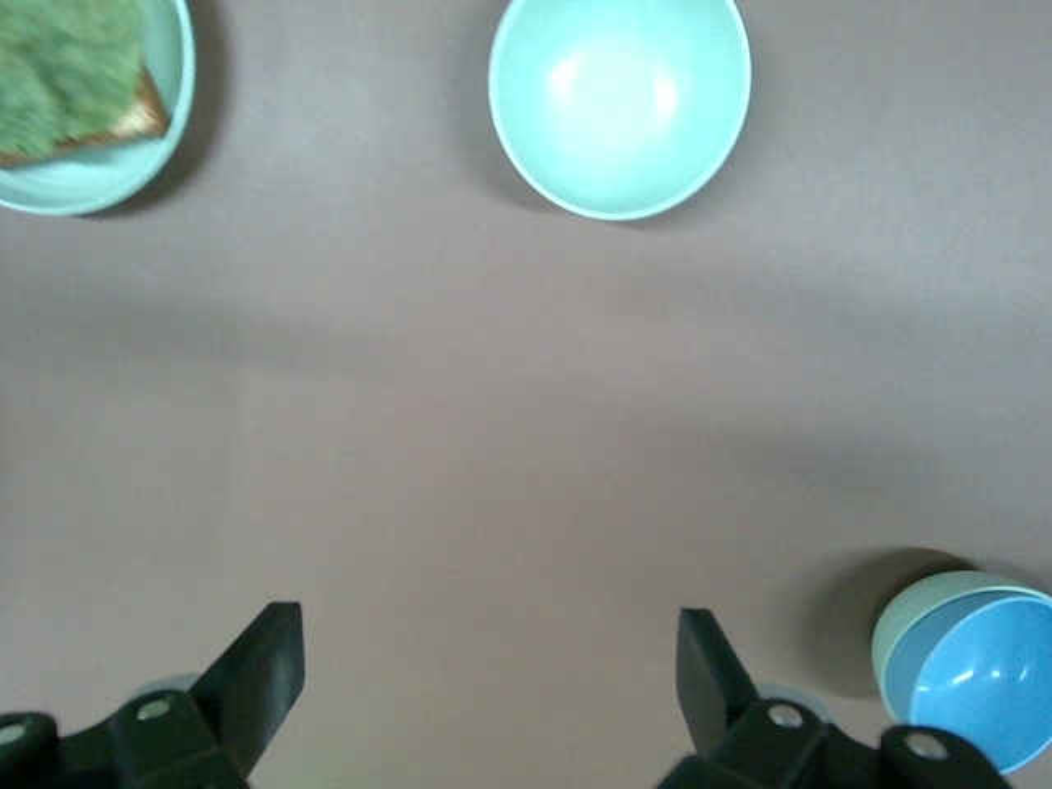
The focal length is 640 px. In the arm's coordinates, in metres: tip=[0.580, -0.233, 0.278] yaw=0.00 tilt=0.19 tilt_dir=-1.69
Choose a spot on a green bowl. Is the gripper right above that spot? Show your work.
Green bowl: at (86, 181)
Going straight down, the gripper lands at: (524, 380)
Offset right in the picture ≈ -0.276 m
Offset up in the picture ≈ 0.135 m
Picture right, in the arm's axes = (cos(yaw), sin(yaw)) = (cos(0.00), sin(0.00)) = (1.000, 0.000)
Picture up, in the arm's axes = (-sin(yaw), cos(yaw)) = (0.000, 1.000)
Move = offset right * picture right + offset up * picture up = -0.276 * (1.000, 0.000) + 0.135 * (0.000, 1.000) = (-0.276, 0.135) m
New position = tip + move = (0.580, -0.233) + (-0.276, 0.135) = (0.304, -0.098) m
Distance to move = sqrt((-0.276)^2 + 0.135^2) = 0.307 m
Lined up (within 0.02 m)? 0.307 >= 0.02, so no
